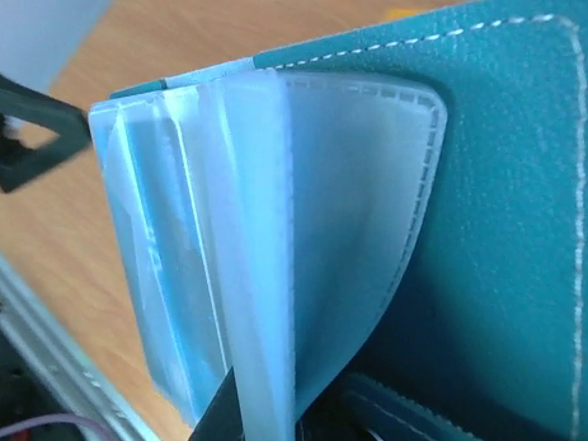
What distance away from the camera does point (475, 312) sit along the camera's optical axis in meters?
0.079

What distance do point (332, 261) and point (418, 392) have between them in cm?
3.0

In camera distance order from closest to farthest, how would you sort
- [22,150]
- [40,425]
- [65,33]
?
[22,150] < [40,425] < [65,33]

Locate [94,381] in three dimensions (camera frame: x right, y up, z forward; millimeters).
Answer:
(-183, -148, 450)

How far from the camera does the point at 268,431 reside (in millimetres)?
70

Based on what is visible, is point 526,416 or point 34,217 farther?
point 34,217

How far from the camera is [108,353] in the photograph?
0.453 metres

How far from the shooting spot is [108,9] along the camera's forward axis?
0.585m

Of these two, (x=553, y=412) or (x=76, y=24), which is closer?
(x=553, y=412)

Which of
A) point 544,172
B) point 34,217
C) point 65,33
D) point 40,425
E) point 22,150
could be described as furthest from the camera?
point 65,33

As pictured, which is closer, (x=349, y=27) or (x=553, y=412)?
(x=553, y=412)

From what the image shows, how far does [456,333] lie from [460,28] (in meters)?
0.047

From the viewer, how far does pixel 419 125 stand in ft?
0.245

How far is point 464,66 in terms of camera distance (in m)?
0.070

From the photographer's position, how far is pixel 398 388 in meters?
0.093

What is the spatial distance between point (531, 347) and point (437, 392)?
0.020 m

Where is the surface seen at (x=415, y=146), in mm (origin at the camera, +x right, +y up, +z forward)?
(18, 11, 76)

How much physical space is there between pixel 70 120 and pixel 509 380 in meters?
0.169

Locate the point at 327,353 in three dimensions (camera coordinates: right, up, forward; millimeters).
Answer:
(5, -22, 85)

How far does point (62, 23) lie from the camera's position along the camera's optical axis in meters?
0.621

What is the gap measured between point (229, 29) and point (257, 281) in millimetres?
493

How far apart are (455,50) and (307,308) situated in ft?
0.145

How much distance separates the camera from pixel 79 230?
504mm
